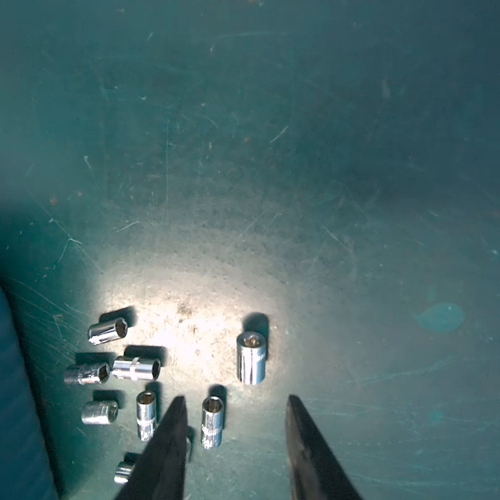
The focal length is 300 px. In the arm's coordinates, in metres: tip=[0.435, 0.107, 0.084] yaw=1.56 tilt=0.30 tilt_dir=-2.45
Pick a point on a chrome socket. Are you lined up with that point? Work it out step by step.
Chrome socket: at (251, 343)
Going straight down, the gripper lands at: (255, 317)
Error right in the image ≈ -0.001 m
Error up in the image ≈ -0.011 m
Image right, in the arm's axes = (cos(yaw), sin(yaw)) = (cos(1.56), sin(1.56)) = (0.011, 1.000)
Image up, in the arm's axes = (-sin(yaw), cos(yaw)) = (-1.000, 0.011)
Move = error right · image right + error up · image up = -0.001 · (0.011, 1.000) + (-0.011) · (-1.000, 0.011) = (0.011, -0.001) m
New position = tip + move = (0.435, 0.107) + (0.011, -0.001) = (0.446, 0.106) m
Length of the move = √(0.011² + (-0.001)²) = 0.011 m
Lined up (within 0.02 m)? 0.011 < 0.02, so yes
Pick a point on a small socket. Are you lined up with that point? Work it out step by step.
Small socket: at (107, 331)
Going straight down, the gripper lands at: (255, 317)
Error right in the image ≈ -0.085 m
Error up in the image ≈ -0.012 m
Image right, in the arm's axes = (cos(yaw), sin(yaw)) = (cos(1.56), sin(1.56)) = (0.011, 1.000)
Image up, in the arm's axes = (-sin(yaw), cos(yaw)) = (-1.000, 0.011)
Move = error right · image right + error up · image up = -0.085 · (0.011, 1.000) + (-0.012) · (-1.000, 0.011) = (0.011, -0.085) m
New position = tip + move = (0.435, 0.107) + (0.011, -0.085) = (0.446, 0.022) m
Length of the move = √(0.011² + (-0.085)²) = 0.086 m
Lined up (within 0.02 m)? 0.086 ≥ 0.02, so no
